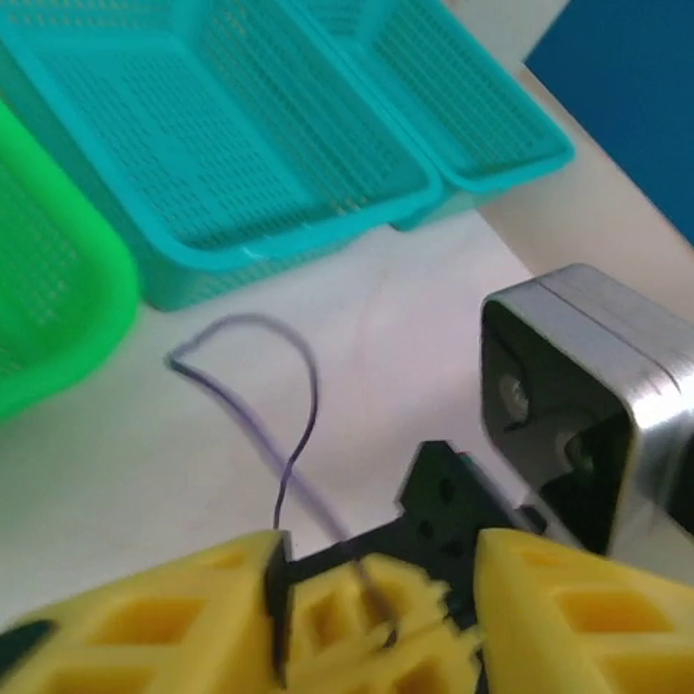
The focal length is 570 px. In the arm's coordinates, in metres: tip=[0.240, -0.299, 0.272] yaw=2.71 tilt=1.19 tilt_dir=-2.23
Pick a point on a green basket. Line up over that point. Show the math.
Green basket: pixel (23, 288)
Going straight down, the gripper lands at: (308, 606)
Gap right in the image: about -0.118 m
Gap up in the image: about 0.200 m
Image right, in the arm's axes = (cos(yaw), sin(yaw)) = (cos(2.71), sin(2.71)) = (-0.908, 0.418)
Image up, in the arm's axes = (-sin(yaw), cos(yaw)) = (-0.418, -0.908)
Move = gap right * image right + gap up * image up = -0.118 * (-0.908, 0.418) + 0.200 * (-0.418, -0.908) = (0.024, -0.231) m
Target = tip + move = (0.240, -0.299) + (0.024, -0.231) = (0.264, -0.530) m
Distance to move = sqrt(0.024^2 + (-0.231)^2) = 0.232 m
Already lined up (within 0.02 m)? 0.232 >= 0.02, so no
